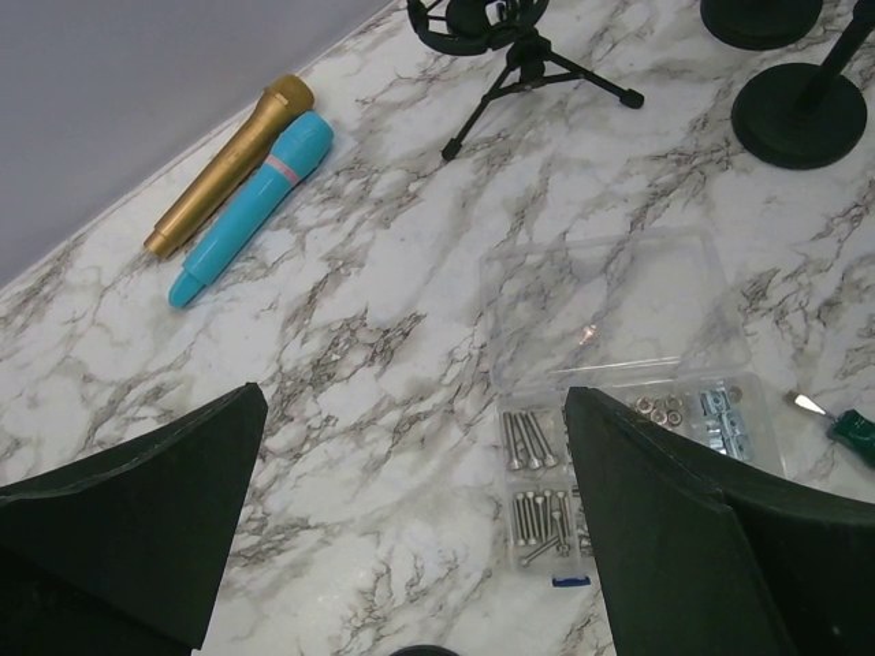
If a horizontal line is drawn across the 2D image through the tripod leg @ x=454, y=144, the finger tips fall below it.
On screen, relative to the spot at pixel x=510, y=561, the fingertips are higher.
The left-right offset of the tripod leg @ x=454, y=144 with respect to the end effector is 2.0 cm right.
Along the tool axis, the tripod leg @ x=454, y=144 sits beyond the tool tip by 40.2 cm.
